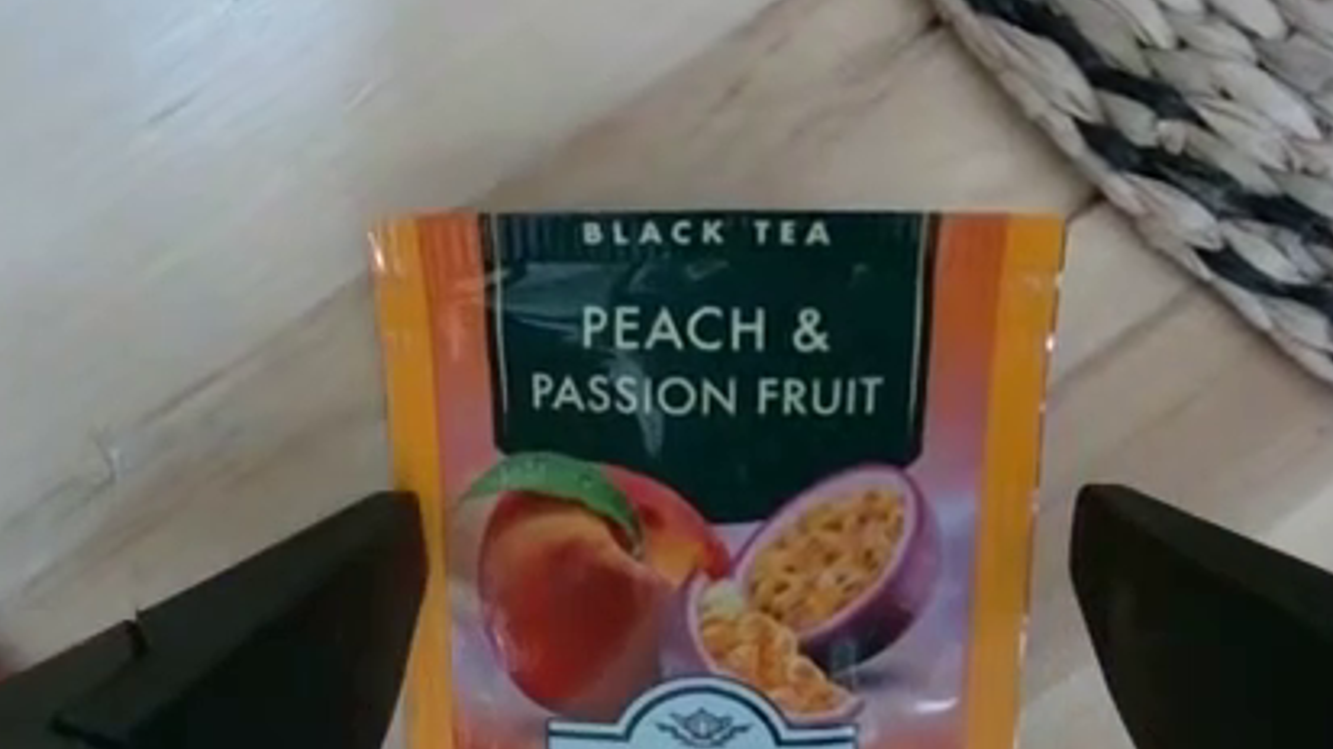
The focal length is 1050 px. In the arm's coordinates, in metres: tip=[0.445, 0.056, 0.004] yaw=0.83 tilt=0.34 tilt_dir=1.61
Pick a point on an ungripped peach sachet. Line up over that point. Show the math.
Ungripped peach sachet: at (711, 553)
Spot straight below the gripper: (755, 541)
Error right in the image ≈ -0.007 m
Error up in the image ≈ 0.002 m
Image right, in the arm's axes = (cos(yaw), sin(yaw)) = (cos(0.83), sin(0.83)) = (0.675, 0.738)
Image up, in the arm's axes = (-sin(yaw), cos(yaw)) = (-0.738, 0.675)
Move = error right × image right + error up × image up = -0.007 × (0.675, 0.738) + 0.002 × (-0.738, 0.675) = (-0.006, -0.004) m
Goal = tip + move = (0.445, 0.056) + (-0.006, -0.004) = (0.439, 0.052) m
Length of the move = √((-0.006)² + (-0.004)²) = 0.007 m
Lined up already (within 0.02 m)? 0.007 < 0.02, so yes
